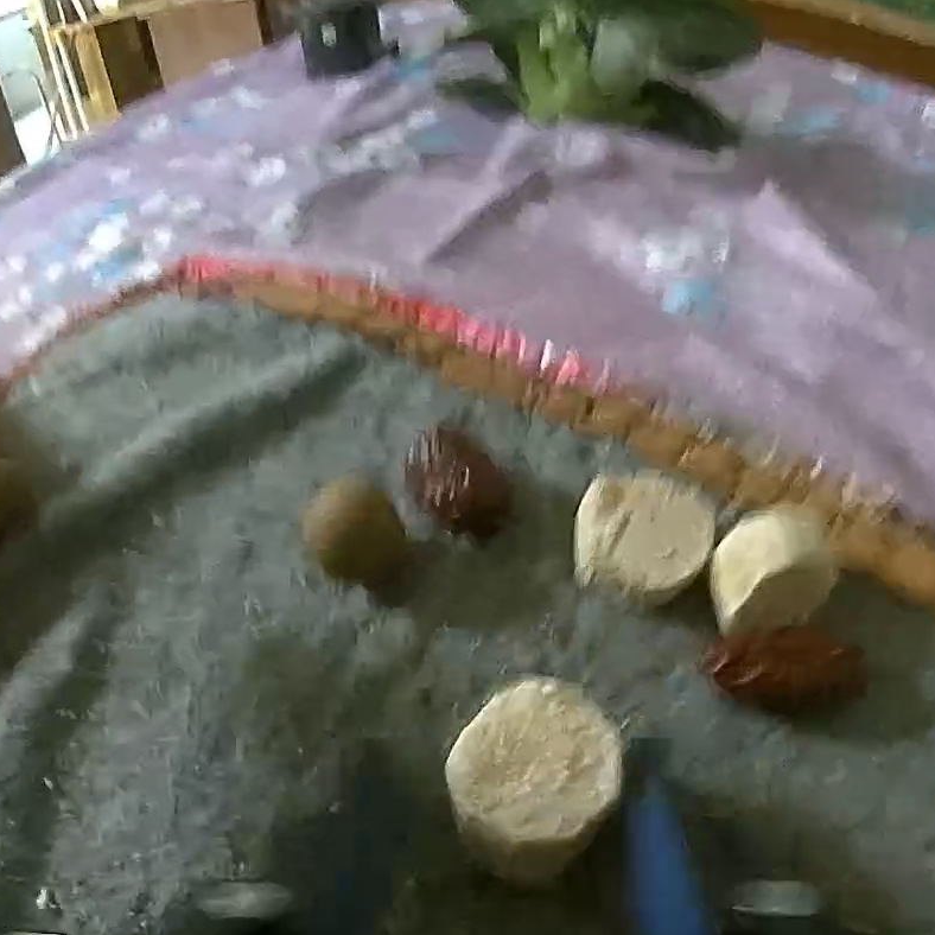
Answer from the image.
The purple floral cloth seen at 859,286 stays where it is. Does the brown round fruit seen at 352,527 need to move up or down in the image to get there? up
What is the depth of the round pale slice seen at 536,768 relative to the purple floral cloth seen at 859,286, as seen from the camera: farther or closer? closer
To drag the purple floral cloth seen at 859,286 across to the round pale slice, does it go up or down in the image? down
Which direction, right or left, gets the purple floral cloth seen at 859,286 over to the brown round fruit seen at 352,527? left
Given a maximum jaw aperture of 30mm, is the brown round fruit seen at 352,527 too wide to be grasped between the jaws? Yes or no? no
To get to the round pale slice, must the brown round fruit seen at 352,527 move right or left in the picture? right
